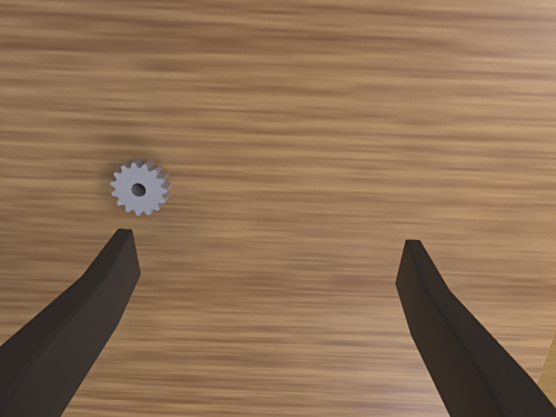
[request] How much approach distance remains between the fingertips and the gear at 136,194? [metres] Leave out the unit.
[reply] 0.055
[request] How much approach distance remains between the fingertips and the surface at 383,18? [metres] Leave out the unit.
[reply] 0.074
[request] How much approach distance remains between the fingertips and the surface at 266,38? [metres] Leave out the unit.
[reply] 0.072
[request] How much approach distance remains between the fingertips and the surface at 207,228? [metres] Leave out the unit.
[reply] 0.058
